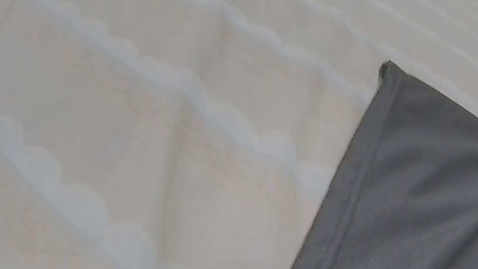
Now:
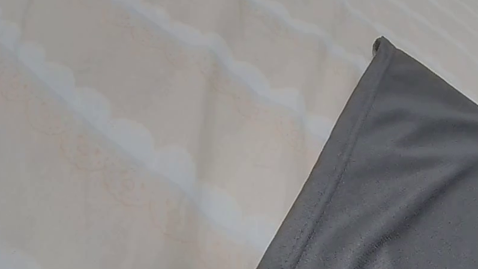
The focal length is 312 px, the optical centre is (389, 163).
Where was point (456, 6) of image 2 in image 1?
[468, 19]
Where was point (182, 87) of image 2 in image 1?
[146, 139]
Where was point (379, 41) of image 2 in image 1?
[386, 66]
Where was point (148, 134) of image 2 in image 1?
[103, 203]
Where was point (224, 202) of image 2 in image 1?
out of view
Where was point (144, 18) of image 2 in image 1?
[110, 55]
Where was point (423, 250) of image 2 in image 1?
out of view
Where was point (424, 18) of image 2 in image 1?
[435, 35]
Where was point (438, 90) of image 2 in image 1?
[456, 119]
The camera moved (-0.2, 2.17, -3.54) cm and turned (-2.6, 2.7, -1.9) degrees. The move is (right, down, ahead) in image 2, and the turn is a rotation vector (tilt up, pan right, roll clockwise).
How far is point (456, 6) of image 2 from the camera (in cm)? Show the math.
Match in image 1: (468, 19)
Lens distortion: too large to triangulate
Estimated depth ≈ 45.0 cm
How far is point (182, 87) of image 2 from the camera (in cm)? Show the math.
Match in image 1: (146, 139)
Lens distortion: too large to triangulate
Estimated depth ≈ 14.9 cm
